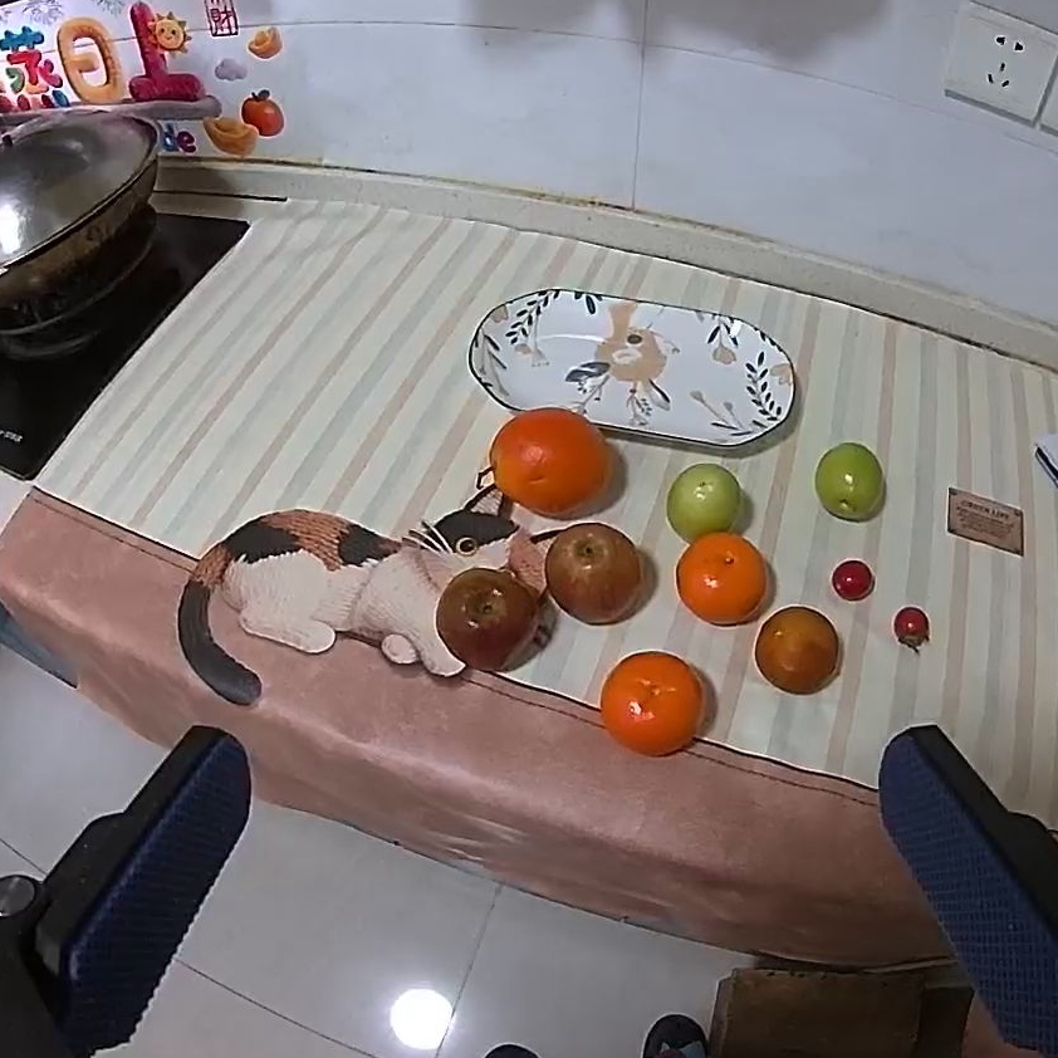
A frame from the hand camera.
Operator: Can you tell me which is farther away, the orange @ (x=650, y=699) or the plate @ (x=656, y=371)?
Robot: The plate
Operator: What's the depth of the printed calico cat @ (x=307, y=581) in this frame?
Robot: About 21 in
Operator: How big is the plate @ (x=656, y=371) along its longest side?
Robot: About 11 in
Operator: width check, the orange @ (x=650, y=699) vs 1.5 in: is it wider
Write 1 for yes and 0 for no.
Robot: 1
